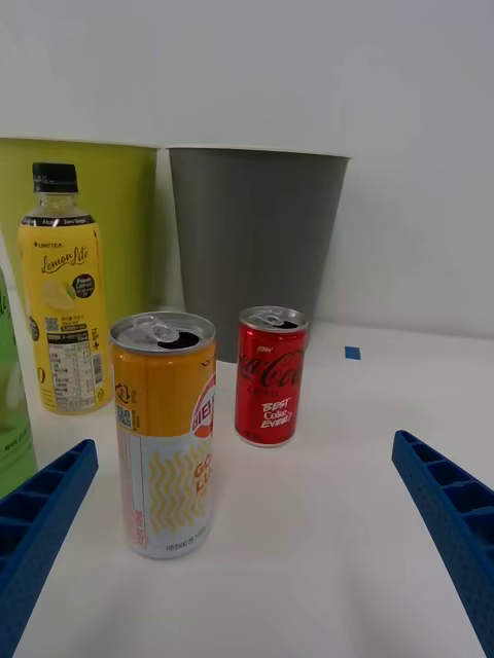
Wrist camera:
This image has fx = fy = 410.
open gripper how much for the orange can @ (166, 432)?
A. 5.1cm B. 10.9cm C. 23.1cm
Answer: A
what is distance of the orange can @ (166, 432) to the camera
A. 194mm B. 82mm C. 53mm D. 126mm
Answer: A
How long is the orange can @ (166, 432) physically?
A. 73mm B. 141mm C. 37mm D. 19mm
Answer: B
